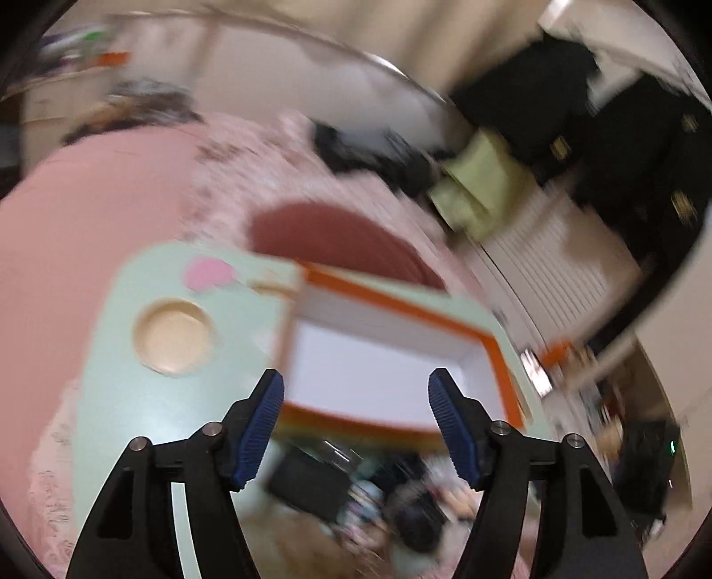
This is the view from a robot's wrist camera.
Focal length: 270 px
From where this photo was taken, how far away is the surface at (145, 175)? Round it.
Answer: 55 cm
Where along the depth axis is the surface at (563, 301), counting from the camera? Round it.
Answer: 77 cm
What's the camera's distance to the surface at (467, 157)? Round it.
Answer: 100 cm
Judging from the image, how far is the surface at (415, 100) from the surface at (260, 428)? Round it.
Answer: 147 cm
How far would I have to move to get from the surface at (563, 301) to the surface at (270, 164) in a straight line? Round it.
Answer: 108 cm
